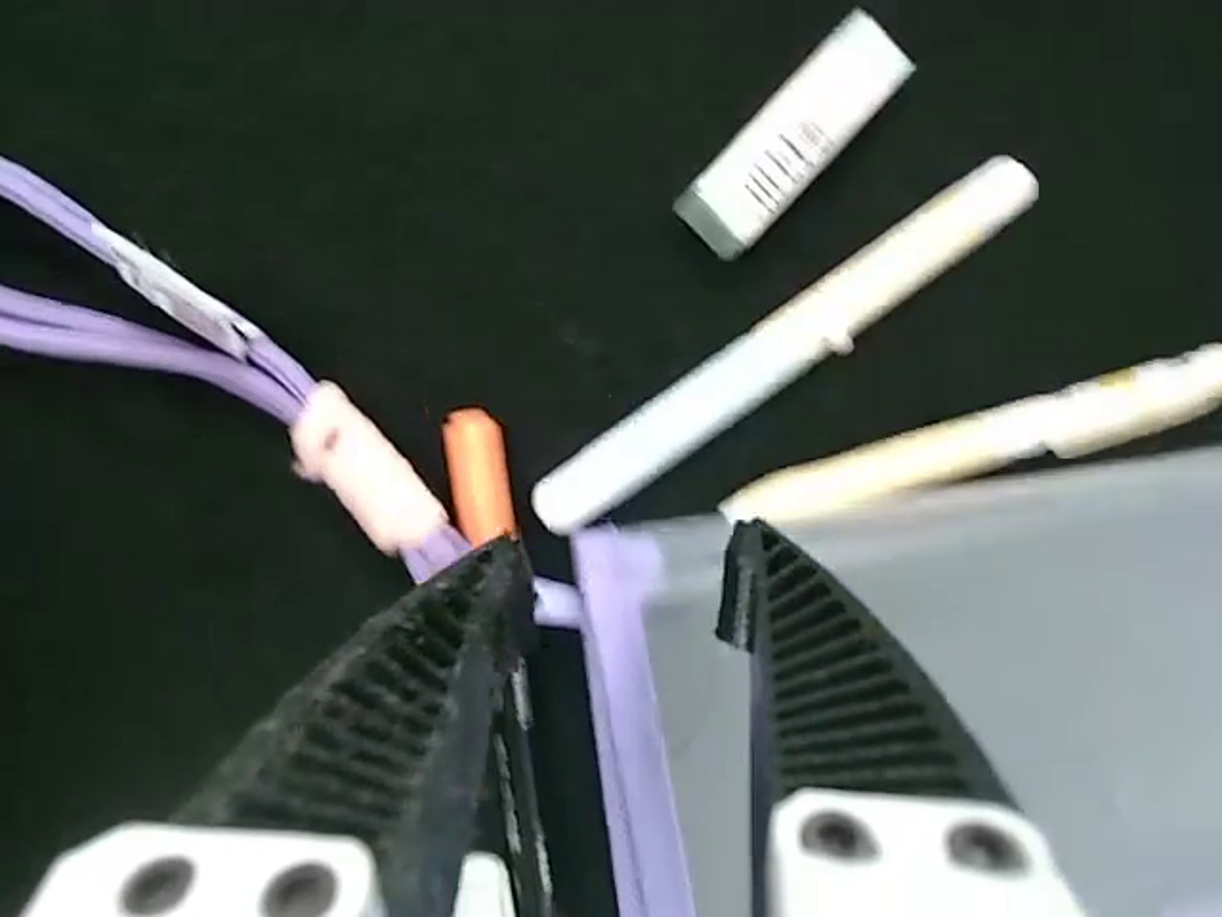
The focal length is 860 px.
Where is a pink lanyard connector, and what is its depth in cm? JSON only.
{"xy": [365, 467], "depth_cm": 18.4}
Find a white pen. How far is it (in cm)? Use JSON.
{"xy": [783, 354], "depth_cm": 20.4}
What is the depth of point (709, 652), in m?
0.202
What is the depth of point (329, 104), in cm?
19.9
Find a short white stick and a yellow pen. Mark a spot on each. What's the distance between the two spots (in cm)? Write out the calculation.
Short white stick: at (795, 134), depth ≈ 19.9 cm
Yellow pen: at (991, 442), depth ≈ 21.1 cm
Gap across the image ≈ 8.7 cm
Depth gap = 21.1 - 19.9 = 1.2 cm
Total distance = sqrt(gap across the image^2 + depth gap^2) = sqrt(8.7^2 + 1.2^2) = 8.8 cm
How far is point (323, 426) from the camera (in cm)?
18.3
